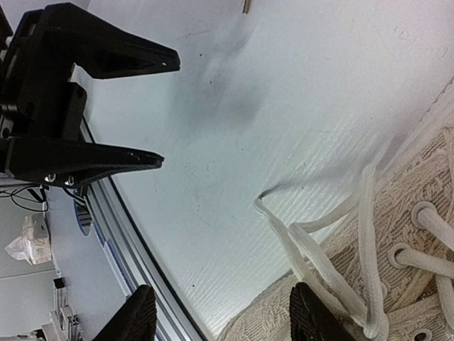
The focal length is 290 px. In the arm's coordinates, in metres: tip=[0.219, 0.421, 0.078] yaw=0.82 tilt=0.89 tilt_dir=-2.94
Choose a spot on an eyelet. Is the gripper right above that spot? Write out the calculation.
Eyelet: at (422, 336)
Going straight down, the gripper lands at: (328, 241)
Error right in the picture ≈ 0.065 m
Error up in the picture ≈ -0.014 m
Picture right, in the arm's axes = (cos(yaw), sin(yaw)) = (cos(0.82), sin(0.82)) = (0.682, 0.731)
Picture up, in the arm's axes = (-sin(yaw), cos(yaw)) = (-0.731, 0.682)
Move = error right · picture right + error up · picture up = 0.065 · (0.682, 0.731) + (-0.014) · (-0.731, 0.682) = (0.055, 0.038) m
Goal = tip + move = (0.219, 0.421) + (0.055, 0.038) = (0.274, 0.459) m
Distance to move = √(0.055² + 0.038²) = 0.067 m
Lined up (within 0.02 m)? 0.067 ≥ 0.02, so no
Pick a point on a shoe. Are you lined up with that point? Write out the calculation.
Shoe: at (404, 271)
Going straight down, the gripper lands at: (328, 241)
Error right in the picture ≈ 0.053 m
Error up in the picture ≈ 0.011 m (as if seen from straight overhead; perspective puts the point's pixel below the landing spot)
Picture right, in the arm's axes = (cos(yaw), sin(yaw)) = (cos(0.82), sin(0.82)) = (0.682, 0.731)
Picture up, in the arm's axes = (-sin(yaw), cos(yaw)) = (-0.731, 0.682)
Move = error right · picture right + error up · picture up = 0.053 · (0.682, 0.731) + 0.011 · (-0.731, 0.682) = (0.028, 0.046) m
Goal = tip + move = (0.219, 0.421) + (0.028, 0.046) = (0.247, 0.467) m
Distance to move = √(0.028² + 0.046²) = 0.054 m
Lined up (within 0.02 m)? 0.054 ≥ 0.02, so no
